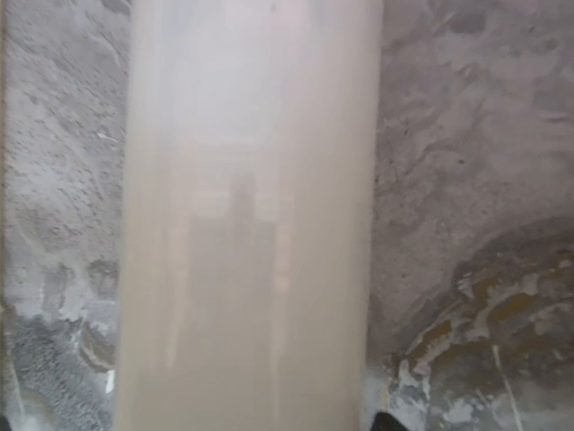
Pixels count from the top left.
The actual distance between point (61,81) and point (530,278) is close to 183 millimeters.
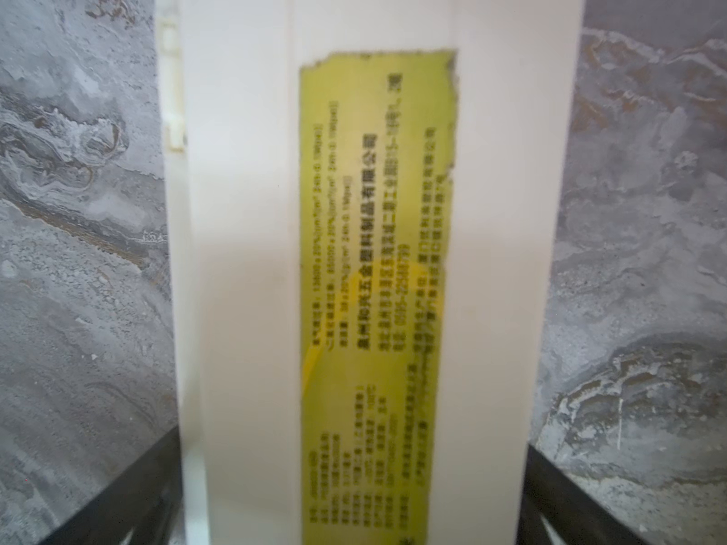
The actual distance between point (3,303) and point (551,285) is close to 313 millimeters.
